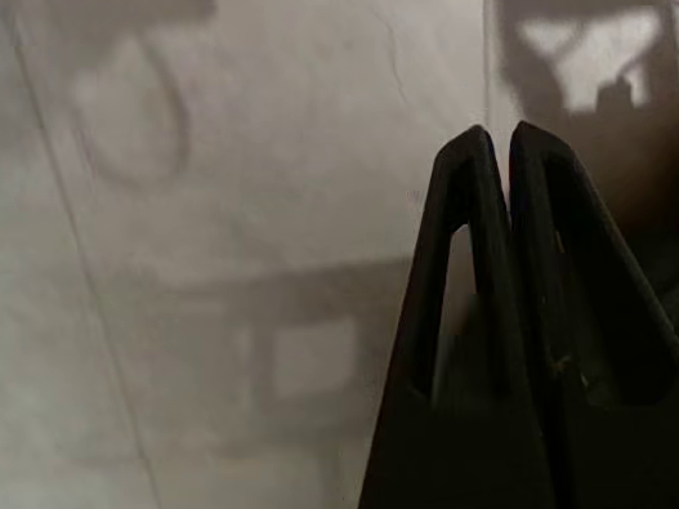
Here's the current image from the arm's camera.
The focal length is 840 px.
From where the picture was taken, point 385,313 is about 27.5 in away.
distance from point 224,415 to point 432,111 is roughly 12.4 in
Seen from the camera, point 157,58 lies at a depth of 22.8 in.
